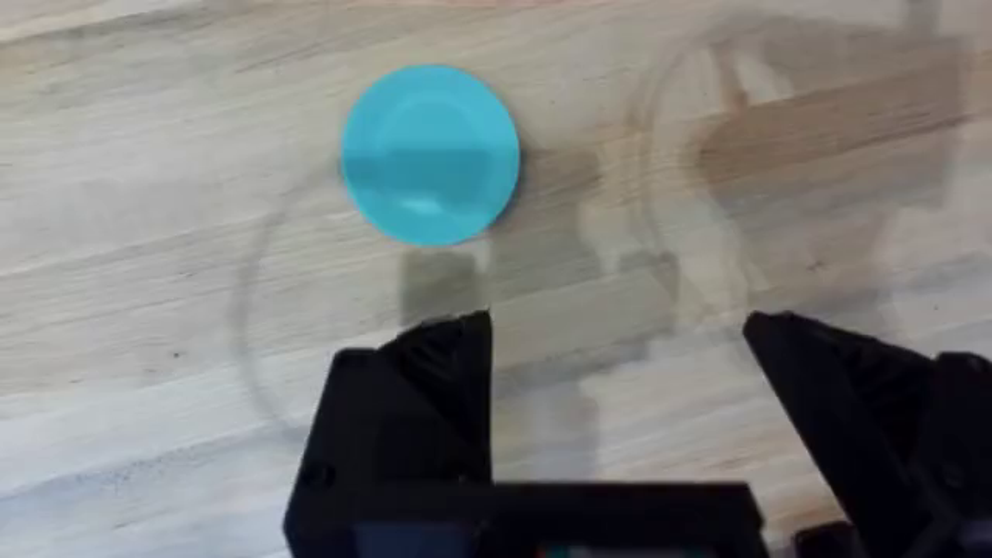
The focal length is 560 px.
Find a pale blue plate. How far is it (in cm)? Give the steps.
Position in the image: (428, 141)
Opposite edges: (430, 65), (430, 244)
Size in pixels = 244 − 65 = 179 px
True size ≈ 11.4 cm
Depth = focal length × true size / size in pixels = 560 × 11.4 / 179 = 35.7 cm
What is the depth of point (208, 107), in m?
0.36
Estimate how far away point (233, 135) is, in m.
0.36
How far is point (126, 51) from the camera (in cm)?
35.3
